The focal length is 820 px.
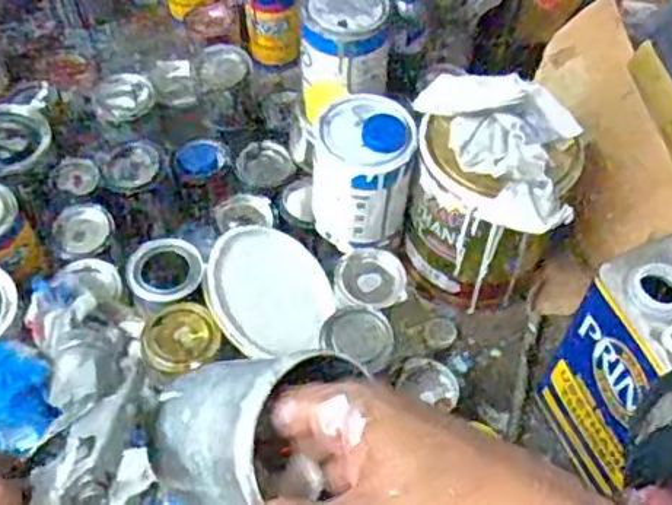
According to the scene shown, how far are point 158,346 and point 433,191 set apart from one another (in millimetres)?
304

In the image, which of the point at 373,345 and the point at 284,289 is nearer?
the point at 373,345

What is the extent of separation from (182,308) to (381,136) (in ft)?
0.845

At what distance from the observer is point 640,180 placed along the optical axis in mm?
868

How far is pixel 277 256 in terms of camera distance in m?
0.855

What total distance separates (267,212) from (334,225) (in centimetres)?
9.3

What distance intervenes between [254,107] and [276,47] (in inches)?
5.28

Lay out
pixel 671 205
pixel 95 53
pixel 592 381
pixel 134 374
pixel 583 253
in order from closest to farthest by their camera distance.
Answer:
pixel 134 374, pixel 592 381, pixel 671 205, pixel 583 253, pixel 95 53

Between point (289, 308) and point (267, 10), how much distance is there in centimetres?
43.3

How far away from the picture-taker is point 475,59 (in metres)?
1.027

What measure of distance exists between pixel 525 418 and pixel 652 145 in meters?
0.314

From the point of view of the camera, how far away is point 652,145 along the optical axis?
2.730 feet

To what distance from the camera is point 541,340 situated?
2.928 feet

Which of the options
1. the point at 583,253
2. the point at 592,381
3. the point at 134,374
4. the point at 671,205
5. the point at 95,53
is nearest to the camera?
the point at 134,374

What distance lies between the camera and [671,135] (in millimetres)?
794

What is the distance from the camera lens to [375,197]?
32.97 inches

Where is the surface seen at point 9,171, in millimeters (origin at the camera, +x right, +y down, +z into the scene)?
(-355, -88, 901)

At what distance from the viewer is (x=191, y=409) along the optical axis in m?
0.369

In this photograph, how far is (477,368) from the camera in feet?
2.918

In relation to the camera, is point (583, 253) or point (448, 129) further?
point (583, 253)

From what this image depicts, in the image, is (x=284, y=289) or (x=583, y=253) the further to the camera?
(x=583, y=253)

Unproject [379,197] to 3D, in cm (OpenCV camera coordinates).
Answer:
(4.5, -5.6, 83.8)

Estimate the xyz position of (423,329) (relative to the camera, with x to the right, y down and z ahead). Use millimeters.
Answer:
(100, 88, 933)
